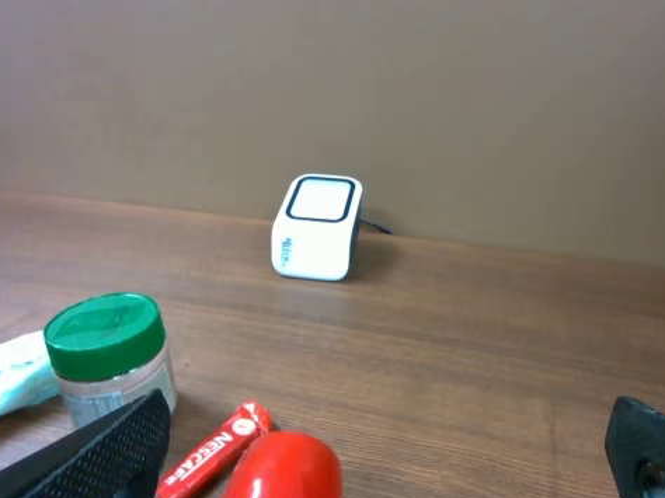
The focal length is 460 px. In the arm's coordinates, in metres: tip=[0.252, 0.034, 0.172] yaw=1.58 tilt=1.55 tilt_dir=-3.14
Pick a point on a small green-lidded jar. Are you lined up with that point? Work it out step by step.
Small green-lidded jar: pixel (104, 335)
Where the gripper would land if it went straight down: below the picture
Offset right in the picture: about -0.168 m
Offset up in the picture: about 0.156 m
Picture right, in the arm's axes = (cos(yaw), sin(yaw)) = (cos(1.58), sin(1.58)) = (-0.009, 1.000)
Picture up, in the arm's axes = (-sin(yaw), cos(yaw)) = (-1.000, -0.009)
Move = offset right * picture right + offset up * picture up = -0.168 * (-0.009, 1.000) + 0.156 * (-1.000, -0.009) = (-0.154, -0.169) m
Goal = tip + move = (0.252, 0.034) + (-0.154, -0.169) = (0.098, -0.135) m
Distance to move = sqrt((-0.154)^2 + (-0.169)^2) = 0.229 m
Lined up (within 0.02 m)? 0.229 >= 0.02, so no
